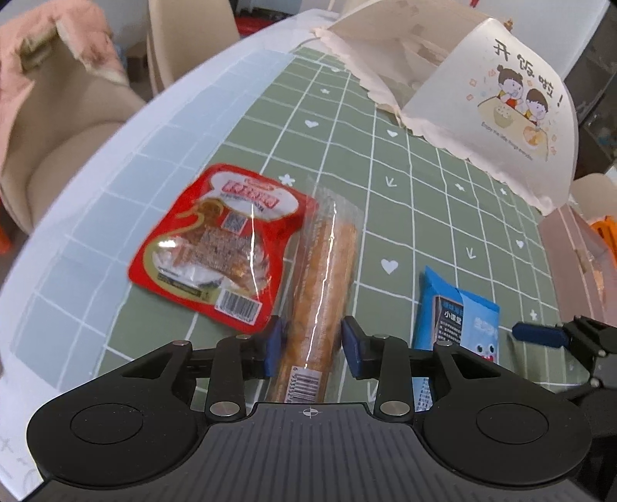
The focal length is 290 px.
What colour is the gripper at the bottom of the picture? The gripper is black.
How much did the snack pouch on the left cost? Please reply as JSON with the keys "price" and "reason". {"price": null, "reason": "The photo doesn't show what the pouch cost."}
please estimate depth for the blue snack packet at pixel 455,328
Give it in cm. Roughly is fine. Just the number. 19
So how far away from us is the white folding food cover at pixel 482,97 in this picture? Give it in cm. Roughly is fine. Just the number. 33
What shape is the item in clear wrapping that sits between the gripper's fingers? Long and narrow, like a stick
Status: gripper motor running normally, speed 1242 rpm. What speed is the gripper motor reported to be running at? 1242 rpm
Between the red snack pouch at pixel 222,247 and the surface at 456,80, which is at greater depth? surface at 456,80
